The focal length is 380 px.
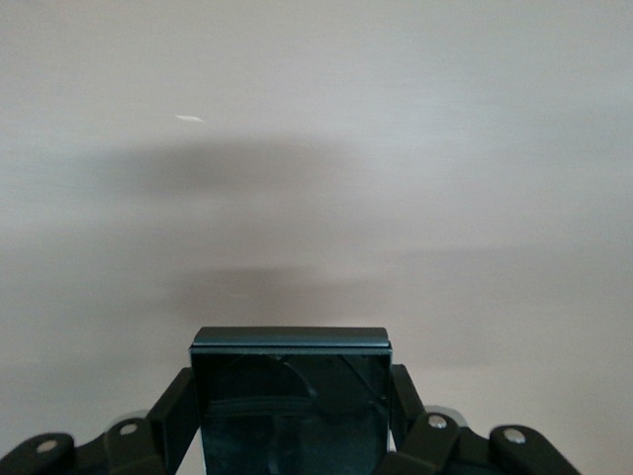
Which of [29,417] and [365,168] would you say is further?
[29,417]

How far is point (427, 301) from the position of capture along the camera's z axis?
10.32 inches

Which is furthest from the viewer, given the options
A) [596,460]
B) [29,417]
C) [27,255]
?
[596,460]

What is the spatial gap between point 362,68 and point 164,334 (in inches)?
8.50

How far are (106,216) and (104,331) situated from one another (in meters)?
0.080

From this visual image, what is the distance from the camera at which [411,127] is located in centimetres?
23.7

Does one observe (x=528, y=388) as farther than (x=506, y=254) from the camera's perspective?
Yes

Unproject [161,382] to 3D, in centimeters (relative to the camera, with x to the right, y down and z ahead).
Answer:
(-11.1, 10.1, 26.9)

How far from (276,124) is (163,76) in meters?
0.072

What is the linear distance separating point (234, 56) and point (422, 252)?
16.9cm

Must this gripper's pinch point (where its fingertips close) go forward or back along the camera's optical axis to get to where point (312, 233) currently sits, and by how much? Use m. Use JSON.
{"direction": "forward", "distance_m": 0.085}

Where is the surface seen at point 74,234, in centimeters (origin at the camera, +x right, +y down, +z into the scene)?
(-15.7, -0.3, 24.4)

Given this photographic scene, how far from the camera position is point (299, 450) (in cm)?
13.9

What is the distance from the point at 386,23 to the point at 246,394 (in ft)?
0.697

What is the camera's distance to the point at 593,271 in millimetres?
261

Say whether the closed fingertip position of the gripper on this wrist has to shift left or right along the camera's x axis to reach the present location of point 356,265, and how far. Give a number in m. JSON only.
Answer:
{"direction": "right", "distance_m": 0.036}

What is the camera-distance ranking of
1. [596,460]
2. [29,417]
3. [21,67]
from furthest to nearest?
[596,460]
[29,417]
[21,67]

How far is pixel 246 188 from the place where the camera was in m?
0.242

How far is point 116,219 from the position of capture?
24.3 cm

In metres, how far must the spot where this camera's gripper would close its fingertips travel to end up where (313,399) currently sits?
0.031

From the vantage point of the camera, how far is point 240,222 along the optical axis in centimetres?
24.6

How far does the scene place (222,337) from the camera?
133 millimetres

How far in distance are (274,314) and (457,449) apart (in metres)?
0.174

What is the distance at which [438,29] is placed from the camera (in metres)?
0.225

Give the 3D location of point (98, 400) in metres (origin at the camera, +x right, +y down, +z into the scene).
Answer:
(-0.158, 0.115, 0.271)

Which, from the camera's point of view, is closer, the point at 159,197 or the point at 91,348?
the point at 159,197

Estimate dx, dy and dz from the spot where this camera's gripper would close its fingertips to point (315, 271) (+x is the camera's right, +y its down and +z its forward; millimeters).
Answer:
(8, -38, 91)
